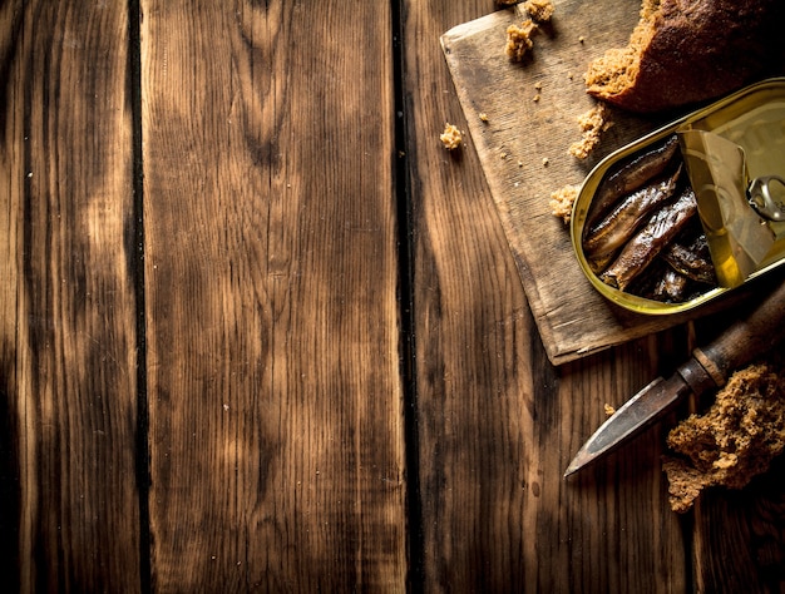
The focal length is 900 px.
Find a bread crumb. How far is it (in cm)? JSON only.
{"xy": [591, 130], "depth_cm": 36.0}
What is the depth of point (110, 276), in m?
0.378
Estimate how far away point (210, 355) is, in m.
0.375
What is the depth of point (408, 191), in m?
0.373
